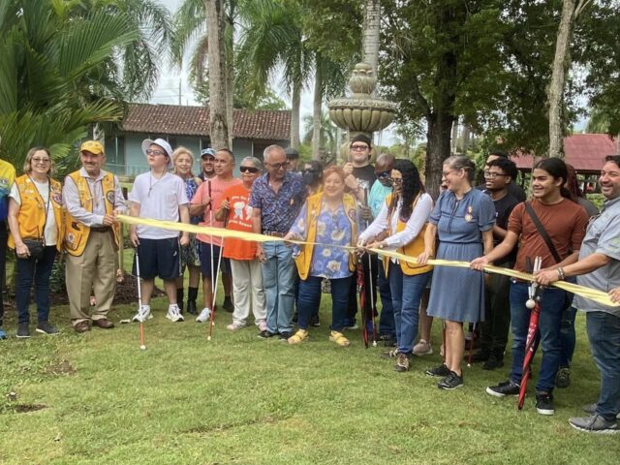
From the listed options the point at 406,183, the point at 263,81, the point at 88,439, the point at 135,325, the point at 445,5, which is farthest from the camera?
the point at 263,81

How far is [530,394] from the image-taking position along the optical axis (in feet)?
16.1

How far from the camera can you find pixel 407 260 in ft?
17.5

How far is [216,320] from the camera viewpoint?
7.09m

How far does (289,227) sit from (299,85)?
63.7ft

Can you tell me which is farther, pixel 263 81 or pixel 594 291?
pixel 263 81

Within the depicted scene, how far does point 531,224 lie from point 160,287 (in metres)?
5.89

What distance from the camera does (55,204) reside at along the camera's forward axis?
6.20 meters

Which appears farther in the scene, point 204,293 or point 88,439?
point 204,293

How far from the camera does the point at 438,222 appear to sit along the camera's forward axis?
5115 millimetres

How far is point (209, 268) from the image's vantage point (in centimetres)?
707

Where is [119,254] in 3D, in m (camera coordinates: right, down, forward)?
(-2.04, 0.25, 6.81)

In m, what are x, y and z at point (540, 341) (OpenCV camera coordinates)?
(1.92, 0.91, 5.01)

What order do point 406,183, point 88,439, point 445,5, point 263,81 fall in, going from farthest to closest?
point 263,81 → point 445,5 → point 406,183 → point 88,439

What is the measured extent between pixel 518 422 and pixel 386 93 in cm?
1504

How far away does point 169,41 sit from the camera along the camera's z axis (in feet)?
78.2

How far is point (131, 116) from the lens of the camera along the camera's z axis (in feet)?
110

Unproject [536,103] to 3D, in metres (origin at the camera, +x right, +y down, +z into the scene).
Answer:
(6.29, -3.57, 17.15)

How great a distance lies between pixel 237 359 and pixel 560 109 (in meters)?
9.43

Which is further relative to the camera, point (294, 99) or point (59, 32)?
point (294, 99)

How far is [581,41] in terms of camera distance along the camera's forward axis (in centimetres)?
1629

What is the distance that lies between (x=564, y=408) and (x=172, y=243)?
430 cm

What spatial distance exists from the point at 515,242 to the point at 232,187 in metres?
3.28
